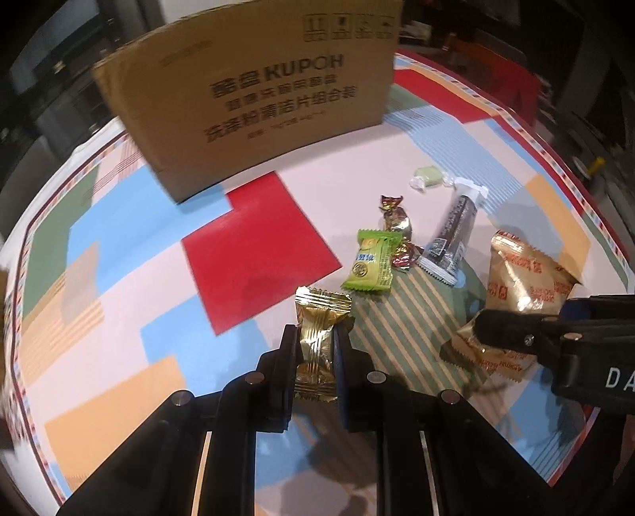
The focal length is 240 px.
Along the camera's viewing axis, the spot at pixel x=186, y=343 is 142 mm out.
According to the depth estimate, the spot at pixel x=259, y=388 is 73 mm from the camera.
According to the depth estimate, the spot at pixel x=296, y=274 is 160 mm from the camera.
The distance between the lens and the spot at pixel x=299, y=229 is 173 mm.
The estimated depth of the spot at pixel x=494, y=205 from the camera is 180 mm.
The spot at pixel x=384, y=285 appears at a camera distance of 140 mm.
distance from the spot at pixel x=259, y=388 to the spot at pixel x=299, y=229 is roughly 121 mm
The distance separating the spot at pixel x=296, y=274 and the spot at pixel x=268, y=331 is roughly 41 mm.
